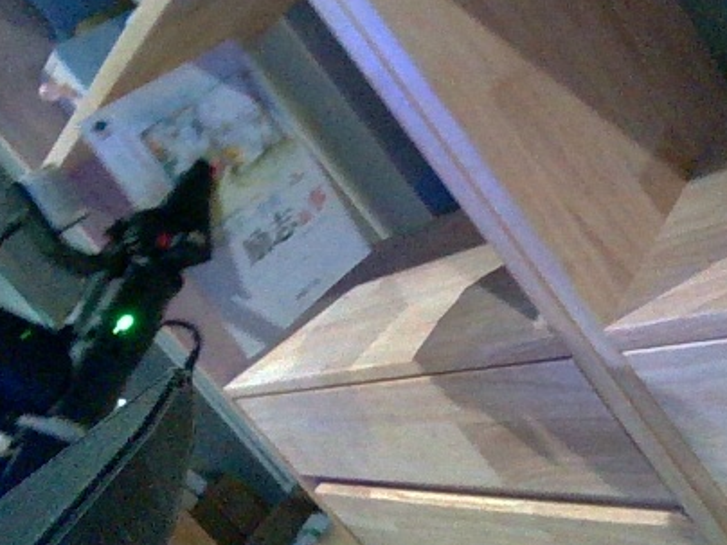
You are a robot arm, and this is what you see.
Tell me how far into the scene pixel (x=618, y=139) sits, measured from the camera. 47.9 cm
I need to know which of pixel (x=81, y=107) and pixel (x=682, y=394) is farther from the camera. pixel (x=81, y=107)
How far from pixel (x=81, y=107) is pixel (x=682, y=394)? 54.2 cm
